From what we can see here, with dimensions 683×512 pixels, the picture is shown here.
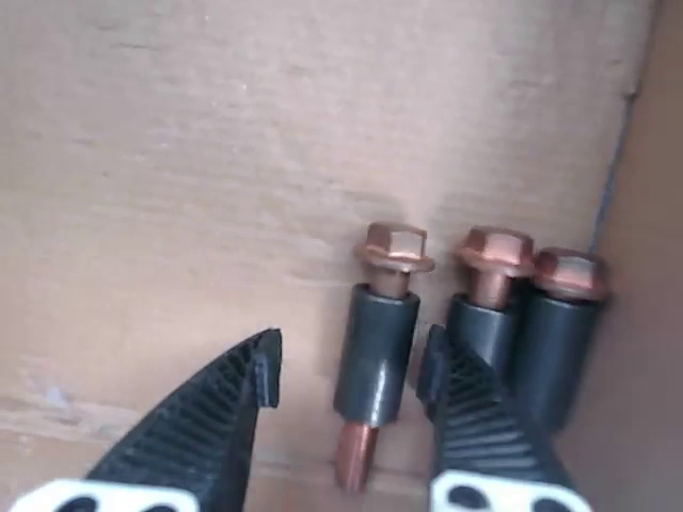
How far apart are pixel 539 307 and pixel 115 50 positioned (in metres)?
0.131

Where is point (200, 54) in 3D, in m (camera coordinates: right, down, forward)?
(-0.040, -0.054, 0.129)

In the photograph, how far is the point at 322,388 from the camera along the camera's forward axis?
5.67 inches

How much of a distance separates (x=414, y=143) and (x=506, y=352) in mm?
60

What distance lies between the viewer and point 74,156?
0.449 feet

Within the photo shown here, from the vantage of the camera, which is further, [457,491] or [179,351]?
[179,351]

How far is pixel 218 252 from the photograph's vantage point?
139mm

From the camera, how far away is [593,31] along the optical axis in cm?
12.2

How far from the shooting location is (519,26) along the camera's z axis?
0.402 ft

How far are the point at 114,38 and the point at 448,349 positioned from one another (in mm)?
119

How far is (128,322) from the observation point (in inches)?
5.69

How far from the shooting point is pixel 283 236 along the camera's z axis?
13.7 cm

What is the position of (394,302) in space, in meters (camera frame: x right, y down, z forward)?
(0.012, 0.012, 0.123)

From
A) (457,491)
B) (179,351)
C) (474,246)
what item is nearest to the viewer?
(457,491)

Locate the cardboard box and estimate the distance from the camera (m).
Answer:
(161, 140), 0.134 m

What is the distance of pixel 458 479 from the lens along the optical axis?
0.076m

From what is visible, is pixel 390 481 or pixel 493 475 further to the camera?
pixel 390 481

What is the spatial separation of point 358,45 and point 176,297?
0.087 m
